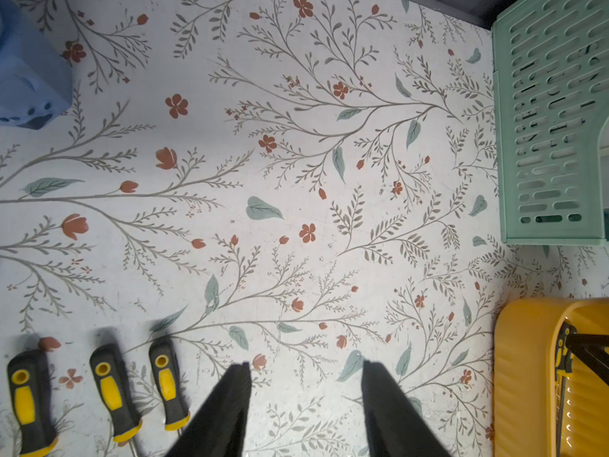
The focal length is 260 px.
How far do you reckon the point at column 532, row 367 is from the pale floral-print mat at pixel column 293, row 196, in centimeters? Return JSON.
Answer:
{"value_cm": 28.4}
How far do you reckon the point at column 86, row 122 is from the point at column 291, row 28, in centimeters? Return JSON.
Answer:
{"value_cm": 18.0}
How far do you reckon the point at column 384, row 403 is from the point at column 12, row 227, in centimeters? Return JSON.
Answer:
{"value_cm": 23.3}
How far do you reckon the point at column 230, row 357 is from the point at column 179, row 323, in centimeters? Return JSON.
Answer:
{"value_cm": 4.7}
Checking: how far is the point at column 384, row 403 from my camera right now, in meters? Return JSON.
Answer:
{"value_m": 0.073}
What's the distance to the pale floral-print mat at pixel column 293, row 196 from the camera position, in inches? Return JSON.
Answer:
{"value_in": 9.1}
